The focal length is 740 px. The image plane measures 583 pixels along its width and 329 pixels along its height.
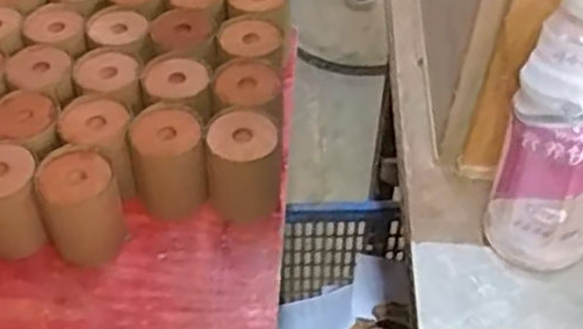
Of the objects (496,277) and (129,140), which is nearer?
(496,277)

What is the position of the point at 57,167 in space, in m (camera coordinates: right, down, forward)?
(-0.253, 0.004, 0.778)

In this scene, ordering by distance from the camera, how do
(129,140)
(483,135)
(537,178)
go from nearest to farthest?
(537,178) → (483,135) → (129,140)

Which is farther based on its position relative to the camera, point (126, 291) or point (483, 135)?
point (126, 291)

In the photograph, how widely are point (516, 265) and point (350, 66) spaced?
3.876 ft

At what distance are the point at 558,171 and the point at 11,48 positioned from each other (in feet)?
2.26

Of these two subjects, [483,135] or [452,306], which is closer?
[452,306]

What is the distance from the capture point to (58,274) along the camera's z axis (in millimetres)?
812

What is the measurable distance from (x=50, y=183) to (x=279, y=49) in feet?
1.05

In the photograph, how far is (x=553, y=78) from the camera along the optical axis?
459mm

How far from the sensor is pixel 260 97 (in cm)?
86.6

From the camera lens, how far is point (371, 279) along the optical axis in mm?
1195

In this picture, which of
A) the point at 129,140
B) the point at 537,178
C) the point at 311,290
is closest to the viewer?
the point at 537,178

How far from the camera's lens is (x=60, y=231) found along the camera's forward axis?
2.503ft

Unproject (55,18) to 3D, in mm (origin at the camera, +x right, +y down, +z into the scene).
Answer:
(-314, -194, 947)

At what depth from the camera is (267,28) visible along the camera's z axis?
3.102 ft

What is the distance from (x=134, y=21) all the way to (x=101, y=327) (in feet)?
1.30

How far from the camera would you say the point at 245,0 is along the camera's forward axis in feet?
3.23

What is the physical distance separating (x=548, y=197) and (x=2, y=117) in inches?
23.33

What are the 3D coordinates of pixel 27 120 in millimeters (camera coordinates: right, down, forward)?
(-304, -50, 822)

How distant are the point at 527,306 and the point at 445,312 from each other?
0.05 metres

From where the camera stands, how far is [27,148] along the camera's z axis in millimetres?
798

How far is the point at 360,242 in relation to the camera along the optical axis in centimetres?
116.7
